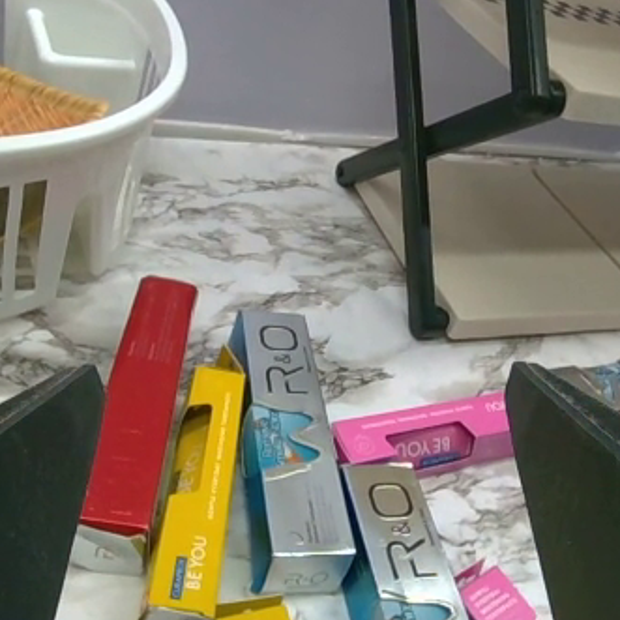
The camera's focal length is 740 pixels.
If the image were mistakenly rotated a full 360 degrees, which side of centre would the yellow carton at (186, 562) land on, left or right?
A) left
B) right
A
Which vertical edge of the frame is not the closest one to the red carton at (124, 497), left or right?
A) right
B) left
A
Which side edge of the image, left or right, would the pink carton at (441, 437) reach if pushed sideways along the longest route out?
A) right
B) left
B
